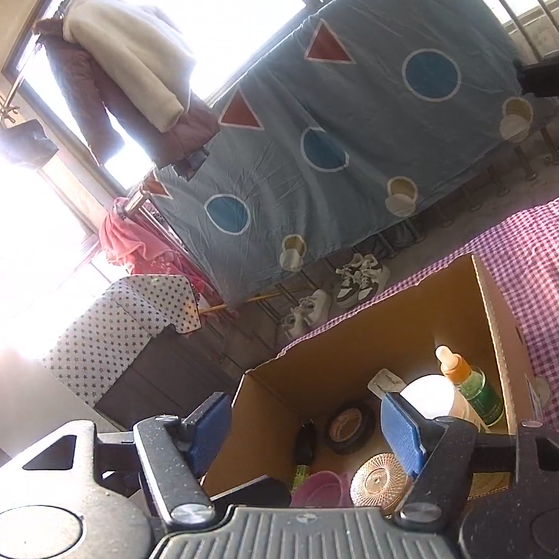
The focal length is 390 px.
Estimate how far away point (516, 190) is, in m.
1.312
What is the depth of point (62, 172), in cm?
176.9
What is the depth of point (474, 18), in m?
0.960
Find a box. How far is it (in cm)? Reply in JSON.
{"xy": [457, 307], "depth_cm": 32.5}
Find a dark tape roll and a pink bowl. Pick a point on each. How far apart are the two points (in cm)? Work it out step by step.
Dark tape roll: at (349, 428), depth ≈ 41.1 cm
Pink bowl: at (323, 489), depth ≈ 36.5 cm
Difference in the image plane ≈ 6.0 cm
Depth difference = 41.1 − 36.5 = 4.6 cm
Total distance = √(difference in the image plane² + depth difference²) = √(6.0² + 4.6²) = 7.6 cm
